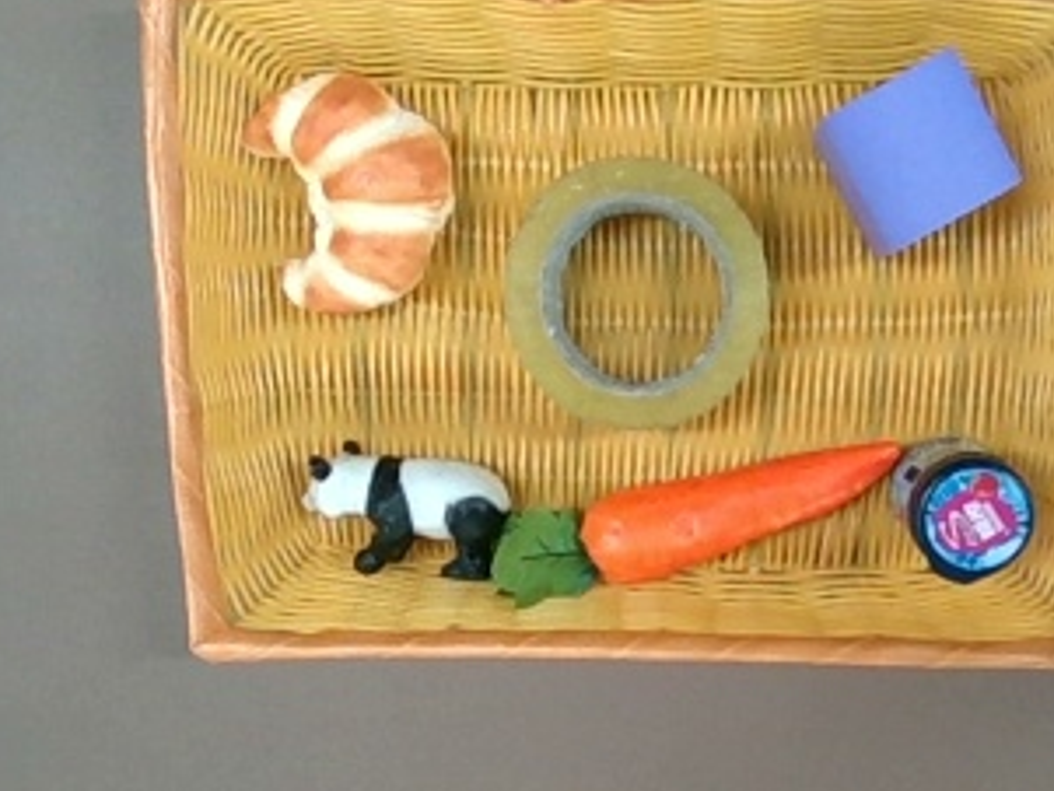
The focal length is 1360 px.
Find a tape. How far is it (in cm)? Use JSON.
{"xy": [604, 190], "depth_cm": 55.7}
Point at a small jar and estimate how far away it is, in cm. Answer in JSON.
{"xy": [968, 512], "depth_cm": 52.7}
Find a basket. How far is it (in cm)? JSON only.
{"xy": [999, 330], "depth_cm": 60.1}
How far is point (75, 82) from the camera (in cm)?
60.0
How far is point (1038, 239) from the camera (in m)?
0.584
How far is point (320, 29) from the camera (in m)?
0.565
